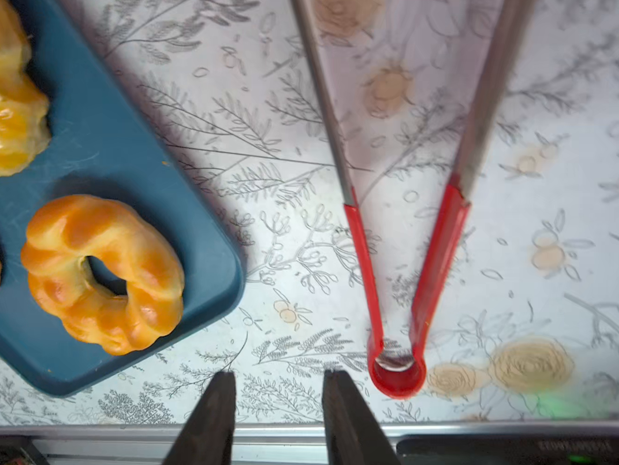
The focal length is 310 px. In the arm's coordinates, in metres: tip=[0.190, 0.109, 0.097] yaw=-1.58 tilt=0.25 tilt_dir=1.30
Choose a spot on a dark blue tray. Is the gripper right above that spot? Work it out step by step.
Dark blue tray: at (105, 157)
Going straight down, the gripper lands at: (317, 244)
Error right in the picture ≈ -0.130 m
Error up in the picture ≈ 0.040 m
Picture right, in the arm's axes = (cos(yaw), sin(yaw)) = (cos(-1.58), sin(-1.58)) = (-0.009, -1.000)
Picture up, in the arm's axes = (-sin(yaw), cos(yaw)) = (1.000, -0.009)
Move = error right × picture right + error up × picture up = -0.130 × (-0.009, -1.000) + 0.040 × (1.000, -0.009) = (0.041, 0.130) m
Target = tip + move = (0.190, 0.109) + (0.041, 0.130) = (0.231, 0.239) m
Length of the move = √(0.041² + 0.130²) = 0.136 m
Lined up (within 0.02 m)? 0.136 ≥ 0.02, so no
